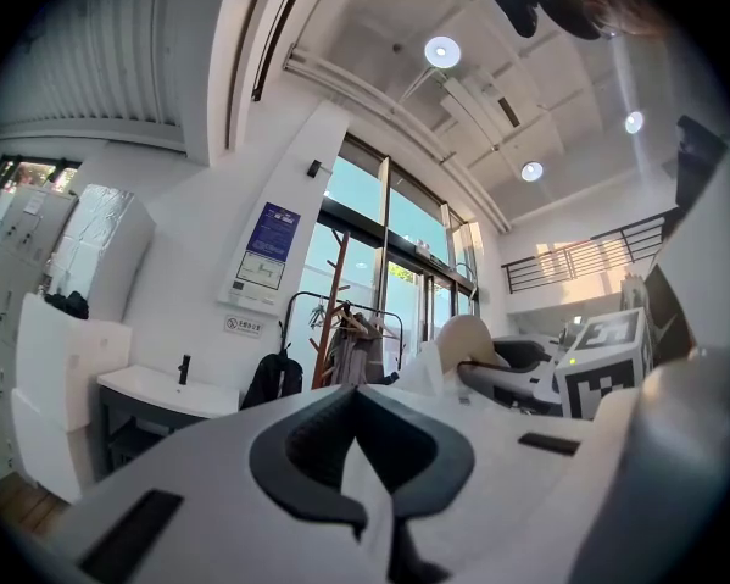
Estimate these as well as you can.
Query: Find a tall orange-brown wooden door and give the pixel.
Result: Not in frame.
Query: Please give distance of the point at (240, 235) from the point at (462, 307). Measure in feet. Spell it out.
Result: Twelve feet.
